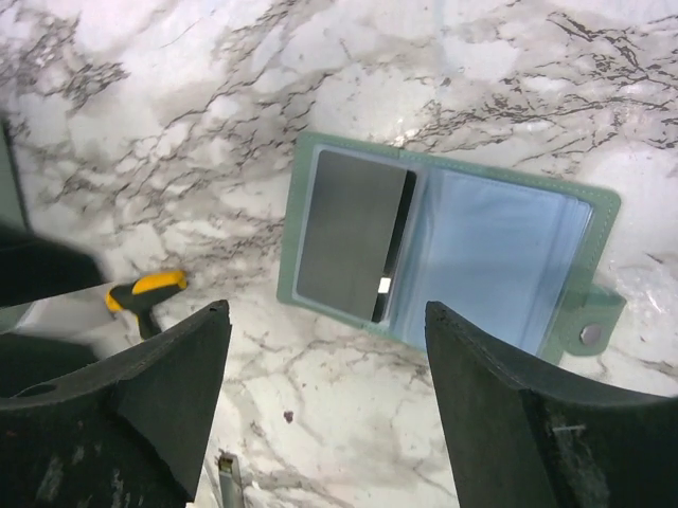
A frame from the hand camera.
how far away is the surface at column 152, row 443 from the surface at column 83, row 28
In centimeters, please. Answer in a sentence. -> The real-world distance between the surface at column 83, row 28 and the surface at column 152, row 443 is approximately 31 cm.
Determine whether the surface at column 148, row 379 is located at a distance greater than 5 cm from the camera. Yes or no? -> yes
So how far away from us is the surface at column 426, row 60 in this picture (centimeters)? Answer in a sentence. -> The distance between the lens and the surface at column 426, row 60 is 20 cm.
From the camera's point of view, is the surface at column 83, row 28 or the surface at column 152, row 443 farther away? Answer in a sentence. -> In this photo, of the surface at column 152, row 443 and the surface at column 83, row 28, the more distant one is the surface at column 83, row 28.
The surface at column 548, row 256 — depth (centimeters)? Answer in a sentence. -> Looking through the camera, the surface at column 548, row 256 is about 19 cm away.
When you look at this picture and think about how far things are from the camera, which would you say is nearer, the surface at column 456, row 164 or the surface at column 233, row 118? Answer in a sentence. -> Looking at the surface at column 456, row 164 and the surface at column 233, row 118, what sits nearer the lens is the surface at column 456, row 164.
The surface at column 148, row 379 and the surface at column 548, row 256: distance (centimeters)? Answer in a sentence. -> Taking depth into account, the surface at column 148, row 379 and the surface at column 548, row 256 are 18 cm apart.
